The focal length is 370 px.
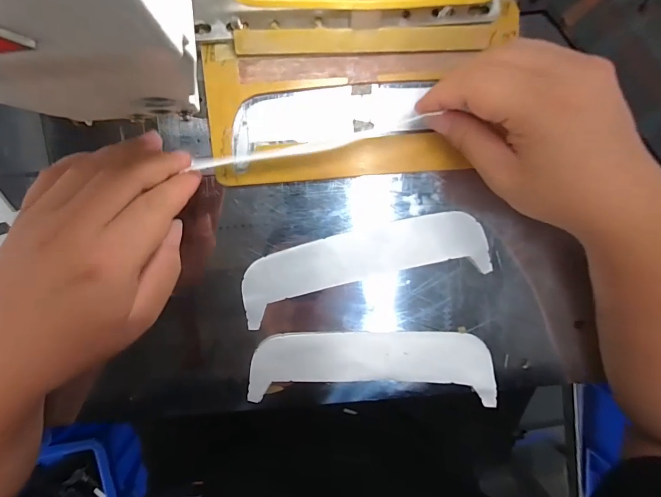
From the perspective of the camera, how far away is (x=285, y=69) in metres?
0.261

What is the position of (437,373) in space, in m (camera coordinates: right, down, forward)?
(0.086, 0.101, 0.304)

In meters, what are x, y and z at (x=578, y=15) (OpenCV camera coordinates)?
(0.179, -0.169, 0.278)

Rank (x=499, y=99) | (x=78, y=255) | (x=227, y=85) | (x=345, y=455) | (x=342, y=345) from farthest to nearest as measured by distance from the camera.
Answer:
(x=345, y=455)
(x=342, y=345)
(x=227, y=85)
(x=499, y=99)
(x=78, y=255)

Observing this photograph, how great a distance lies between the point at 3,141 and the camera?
0.255m

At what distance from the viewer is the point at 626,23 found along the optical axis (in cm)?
28.9

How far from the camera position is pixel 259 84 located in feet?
0.860

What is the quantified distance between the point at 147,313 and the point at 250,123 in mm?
151

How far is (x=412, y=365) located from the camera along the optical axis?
0.299 m

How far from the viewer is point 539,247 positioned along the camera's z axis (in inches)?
11.88

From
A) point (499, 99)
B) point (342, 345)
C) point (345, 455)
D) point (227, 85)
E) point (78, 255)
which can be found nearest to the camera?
point (78, 255)

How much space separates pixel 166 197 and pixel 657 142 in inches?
14.07

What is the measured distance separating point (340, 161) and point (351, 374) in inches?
6.65

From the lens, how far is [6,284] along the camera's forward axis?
17.9 cm

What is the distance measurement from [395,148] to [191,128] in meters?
0.153

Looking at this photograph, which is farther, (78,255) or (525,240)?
(525,240)

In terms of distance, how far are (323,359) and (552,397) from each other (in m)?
0.763

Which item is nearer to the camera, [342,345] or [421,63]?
[421,63]

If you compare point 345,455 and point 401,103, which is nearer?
point 401,103

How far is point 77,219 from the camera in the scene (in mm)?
178

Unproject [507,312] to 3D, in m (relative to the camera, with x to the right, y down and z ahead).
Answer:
(0.144, 0.053, 0.311)

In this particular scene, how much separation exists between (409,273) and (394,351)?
6.4 cm

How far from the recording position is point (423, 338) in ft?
0.994
